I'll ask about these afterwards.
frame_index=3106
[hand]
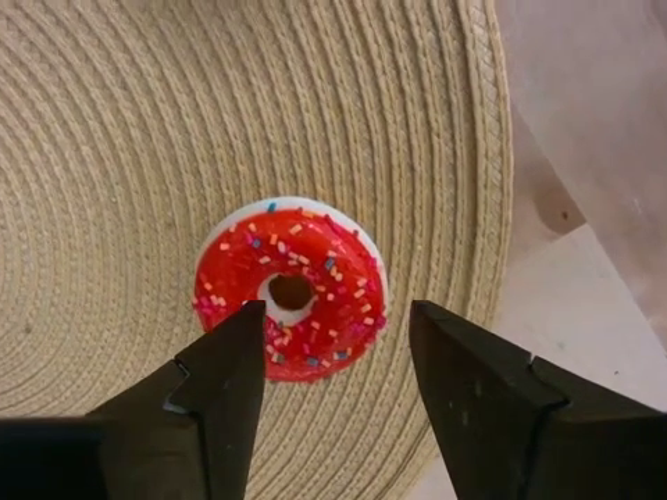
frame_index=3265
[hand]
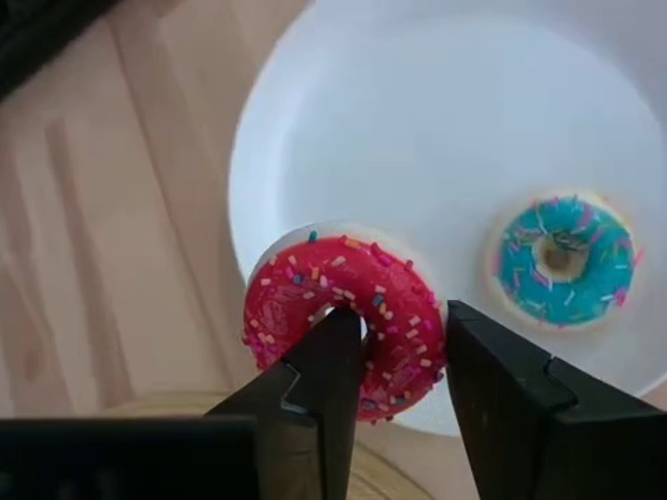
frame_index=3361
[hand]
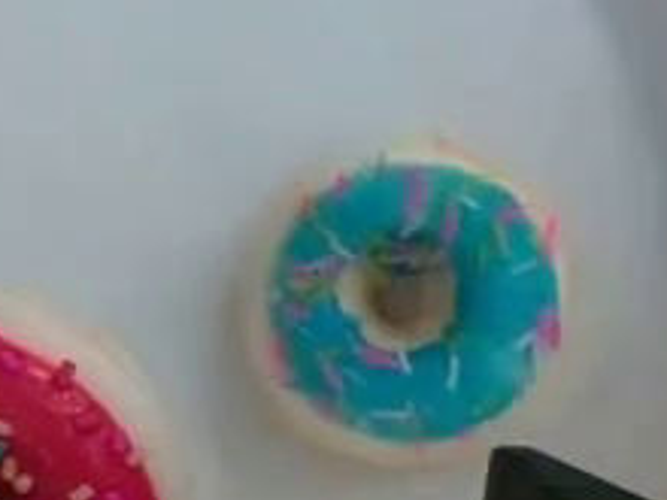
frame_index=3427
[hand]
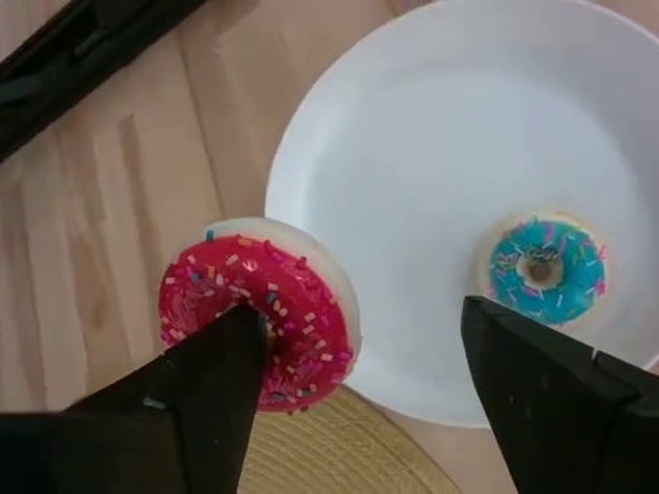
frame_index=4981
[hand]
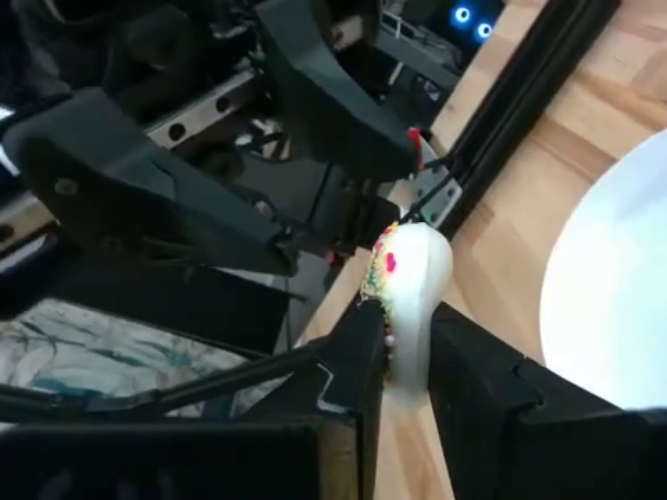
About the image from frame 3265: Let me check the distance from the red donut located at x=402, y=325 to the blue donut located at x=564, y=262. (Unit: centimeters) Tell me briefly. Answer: Estimated: 8.4 cm.
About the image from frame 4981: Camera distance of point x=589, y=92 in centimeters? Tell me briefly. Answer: 34.4 cm from the camera.
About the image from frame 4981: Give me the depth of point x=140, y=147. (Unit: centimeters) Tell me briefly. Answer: Somewhere near 13.3 cm.
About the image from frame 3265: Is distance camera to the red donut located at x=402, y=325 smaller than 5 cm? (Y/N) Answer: N
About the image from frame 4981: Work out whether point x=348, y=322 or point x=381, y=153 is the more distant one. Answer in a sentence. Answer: Point x=381, y=153 is deeper.
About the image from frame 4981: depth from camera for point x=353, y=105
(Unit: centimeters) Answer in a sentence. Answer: The camera is 14.3 cm from point x=353, y=105.
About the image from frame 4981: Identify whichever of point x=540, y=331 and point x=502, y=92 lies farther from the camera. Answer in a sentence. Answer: Point x=502, y=92, it's more distant.
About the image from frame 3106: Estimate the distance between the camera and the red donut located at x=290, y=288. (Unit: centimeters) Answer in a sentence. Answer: The red donut located at x=290, y=288 sits about 11.3 cm away.
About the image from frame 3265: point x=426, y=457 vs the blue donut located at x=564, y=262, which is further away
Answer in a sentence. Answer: Point x=426, y=457 is deeper.
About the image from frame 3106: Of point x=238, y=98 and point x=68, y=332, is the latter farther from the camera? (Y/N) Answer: Y
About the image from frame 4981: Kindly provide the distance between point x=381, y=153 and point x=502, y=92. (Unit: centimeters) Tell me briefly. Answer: ~34.1 cm
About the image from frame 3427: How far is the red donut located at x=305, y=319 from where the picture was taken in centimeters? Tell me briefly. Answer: Roughly 9.5 cm.
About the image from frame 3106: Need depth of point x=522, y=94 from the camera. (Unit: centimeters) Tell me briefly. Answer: About 11.1 cm from the camera.
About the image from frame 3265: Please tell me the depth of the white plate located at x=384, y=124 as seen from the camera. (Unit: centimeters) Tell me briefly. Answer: Roughly 19.8 cm.
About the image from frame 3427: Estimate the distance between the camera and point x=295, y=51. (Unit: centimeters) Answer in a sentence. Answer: It's roughly 27.8 cm from the lens.
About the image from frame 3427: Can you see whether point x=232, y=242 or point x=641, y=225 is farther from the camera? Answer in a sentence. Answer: I'd go with point x=641, y=225.
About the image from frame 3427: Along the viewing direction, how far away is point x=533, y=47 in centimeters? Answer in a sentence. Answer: It's roughly 20.5 cm from the lens.
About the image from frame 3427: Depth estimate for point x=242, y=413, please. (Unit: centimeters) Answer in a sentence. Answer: That's 8.5 cm.
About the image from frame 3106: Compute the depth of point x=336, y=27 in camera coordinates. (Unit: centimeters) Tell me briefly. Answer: Looks like 10.8 cm.
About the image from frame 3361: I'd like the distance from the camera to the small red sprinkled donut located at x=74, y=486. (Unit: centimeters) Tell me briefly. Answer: Around 9.0 cm.
